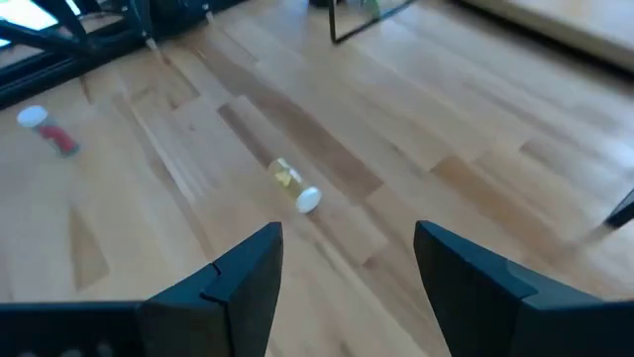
Suppose the gripper extends 120 mm forward. Do the fingertips end up short of the point level with the white cap @ (34, 114)?
(1) No
(2) Yes
(2)
To reach the white cap @ (34, 114), does the white-capped yellow bottle need to go left or right, judging by the image?
(1) left
(2) right
(1)
On screen, must the white-capped yellow bottle move down or up to reach the white cap @ (34, 114)?
(1) up
(2) down
(1)
Would a 400 mm advance along the gripper axis move the fingertips beyond the level of the white-capped yellow bottle?
(1) No
(2) Yes
(2)
